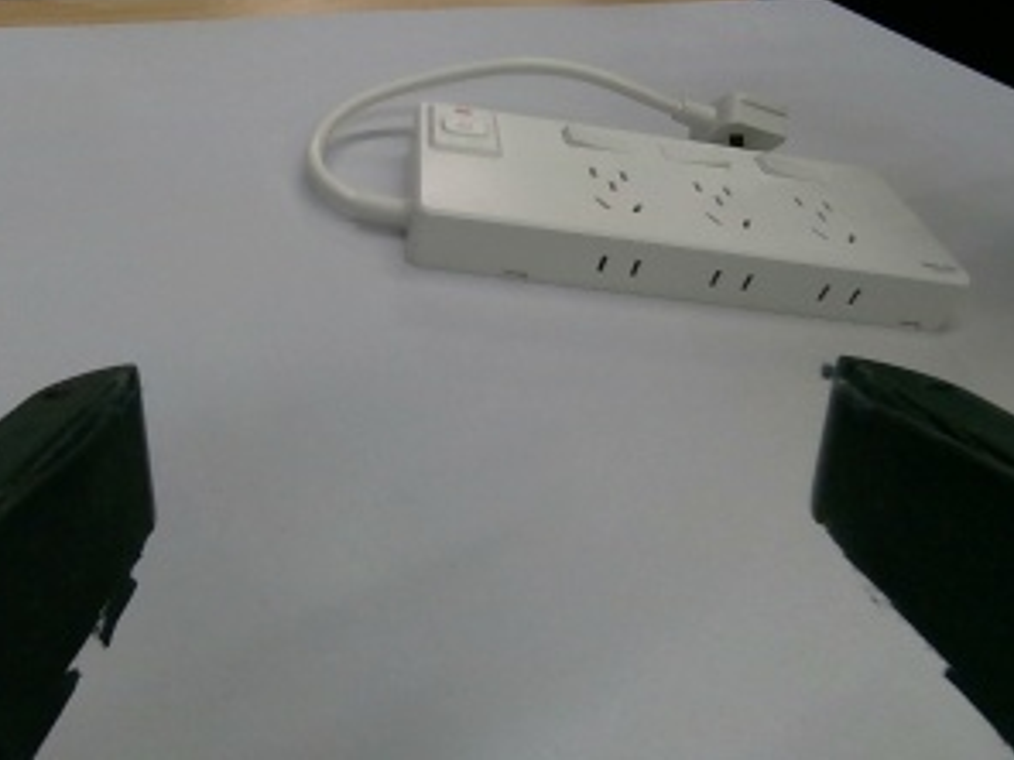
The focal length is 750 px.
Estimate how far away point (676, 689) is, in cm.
17.0
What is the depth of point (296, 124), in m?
0.34
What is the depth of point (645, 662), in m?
0.17
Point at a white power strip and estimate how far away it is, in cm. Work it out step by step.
Location: (573, 203)
Opposite edges: (420, 182), (950, 253)
Apparent span = √((950 - 420)² + (253 - 182)²) = 535 px
True span ≈ 21.2 cm
Depth = focal length · true span / apparent span = 750 · 21.2 / 535 = 29.7 cm
